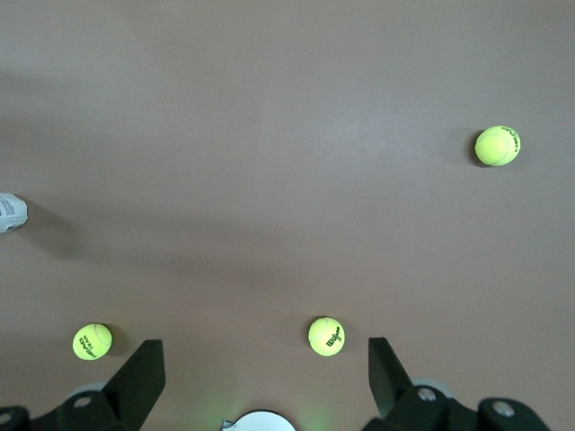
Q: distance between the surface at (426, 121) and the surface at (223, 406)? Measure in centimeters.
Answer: Roughly 70.0 cm
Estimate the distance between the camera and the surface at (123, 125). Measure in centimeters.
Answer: Roughly 65.4 cm
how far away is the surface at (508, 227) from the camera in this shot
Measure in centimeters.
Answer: Roughly 64.3 cm
